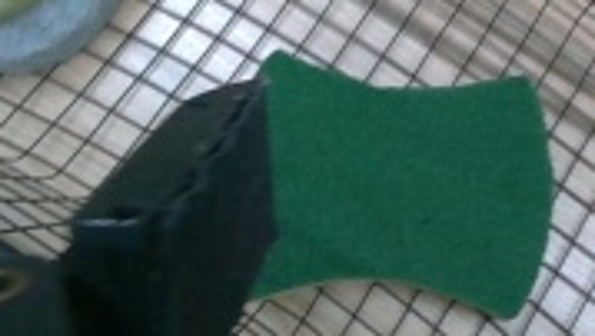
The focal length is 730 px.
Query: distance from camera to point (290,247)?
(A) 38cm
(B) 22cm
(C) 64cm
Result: B
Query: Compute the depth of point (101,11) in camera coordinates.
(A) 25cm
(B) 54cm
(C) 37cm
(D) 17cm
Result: A
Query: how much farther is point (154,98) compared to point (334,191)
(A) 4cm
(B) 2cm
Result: A
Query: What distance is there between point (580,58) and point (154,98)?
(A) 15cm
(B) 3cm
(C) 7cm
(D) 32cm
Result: A
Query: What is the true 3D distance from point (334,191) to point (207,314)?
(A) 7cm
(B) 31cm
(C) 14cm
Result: C
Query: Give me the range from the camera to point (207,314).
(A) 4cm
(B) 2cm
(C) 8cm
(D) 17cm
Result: C
